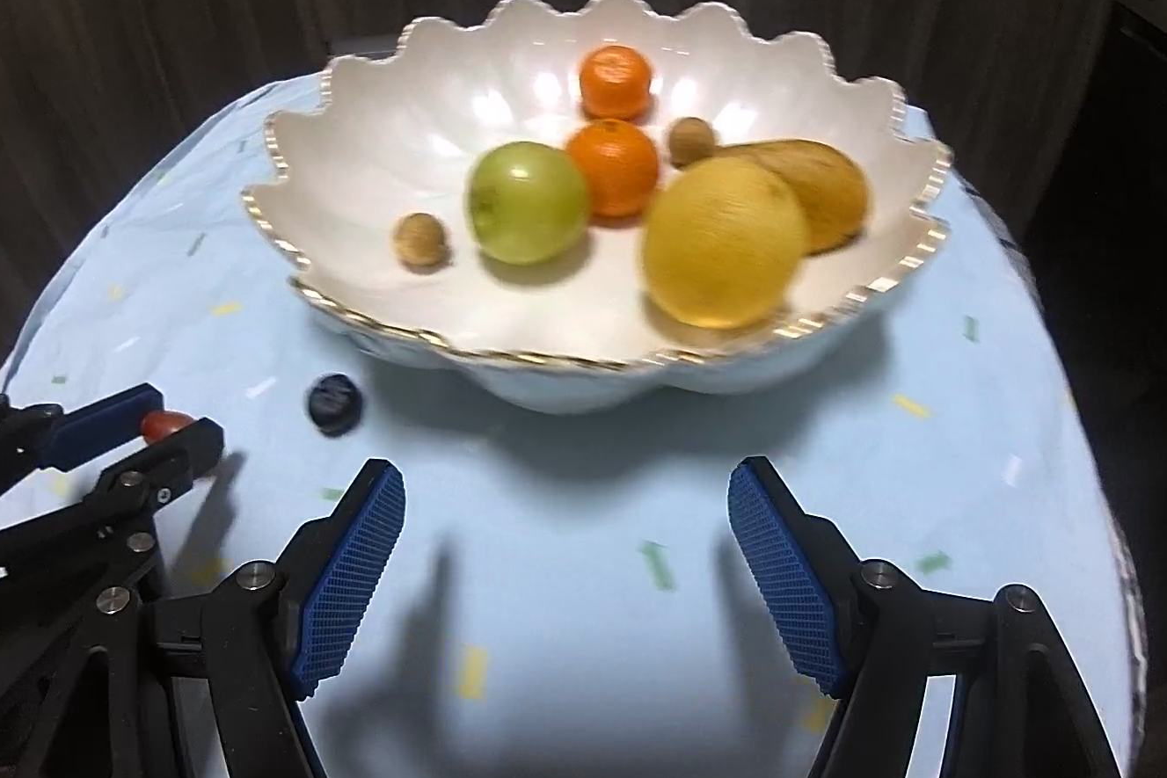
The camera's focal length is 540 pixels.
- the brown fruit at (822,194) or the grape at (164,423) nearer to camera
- The grape
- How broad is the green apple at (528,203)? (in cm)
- 4.8 cm
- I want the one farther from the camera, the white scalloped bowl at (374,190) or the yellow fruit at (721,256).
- The white scalloped bowl
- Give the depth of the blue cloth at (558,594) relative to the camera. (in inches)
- 5.5 in
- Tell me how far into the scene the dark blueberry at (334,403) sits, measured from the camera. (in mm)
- 174 mm
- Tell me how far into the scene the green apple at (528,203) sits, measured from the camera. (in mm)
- 190 mm
